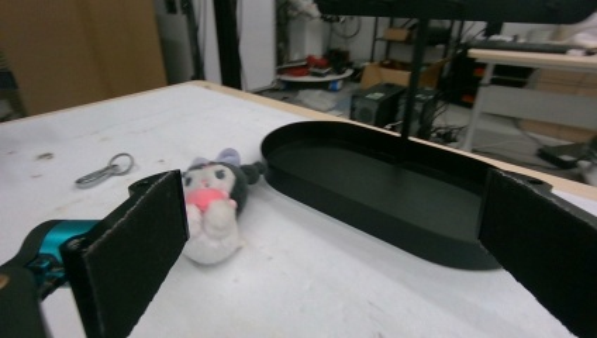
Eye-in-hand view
How far is the spot at 455,117 from where the picture was taken? [m]
=> 2.30 m
How far is the plush toy seen at 213,202 from where the picture was taken? [m]
=> 0.23 m
How far is the spot at 542,58 from where the picture was taken? [m]
=> 1.12 m
